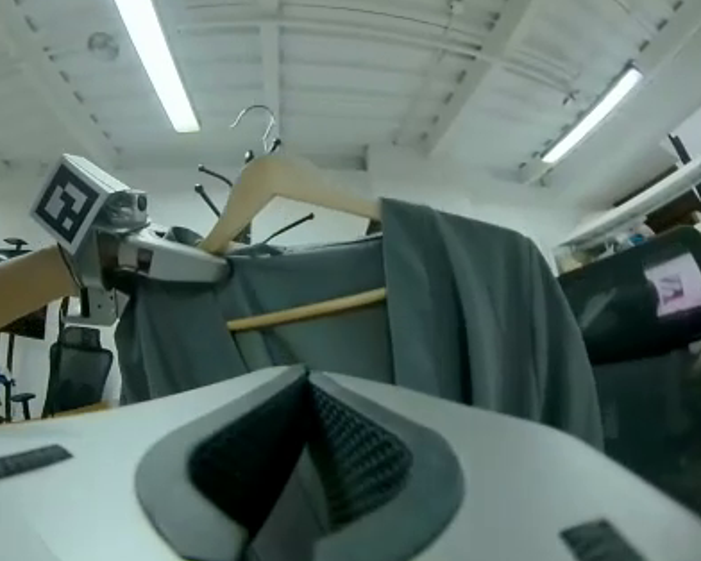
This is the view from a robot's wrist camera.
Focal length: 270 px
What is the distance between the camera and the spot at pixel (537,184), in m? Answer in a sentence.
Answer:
The camera sees the spot at pixel (537,184) at a depth of 3.001 meters.
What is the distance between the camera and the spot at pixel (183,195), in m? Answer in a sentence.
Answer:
The camera sees the spot at pixel (183,195) at a depth of 2.057 meters.
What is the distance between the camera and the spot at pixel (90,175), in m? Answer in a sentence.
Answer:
The camera sees the spot at pixel (90,175) at a depth of 0.139 meters.
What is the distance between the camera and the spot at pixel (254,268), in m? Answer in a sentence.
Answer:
The camera sees the spot at pixel (254,268) at a depth of 0.233 meters.
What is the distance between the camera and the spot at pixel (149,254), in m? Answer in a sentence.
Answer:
The camera sees the spot at pixel (149,254) at a depth of 0.185 meters.
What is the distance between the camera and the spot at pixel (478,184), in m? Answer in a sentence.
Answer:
The camera sees the spot at pixel (478,184) at a depth of 2.667 meters.
